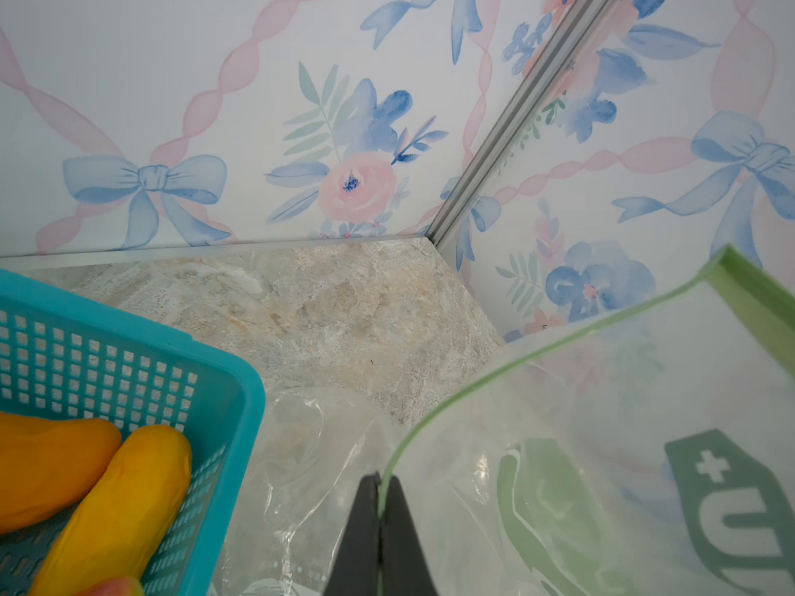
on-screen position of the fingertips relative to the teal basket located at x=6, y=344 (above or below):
below
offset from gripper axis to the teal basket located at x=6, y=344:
0.246 m to the left, 0.042 m down
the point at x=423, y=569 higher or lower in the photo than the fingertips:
lower
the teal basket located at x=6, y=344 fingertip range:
0.279 m
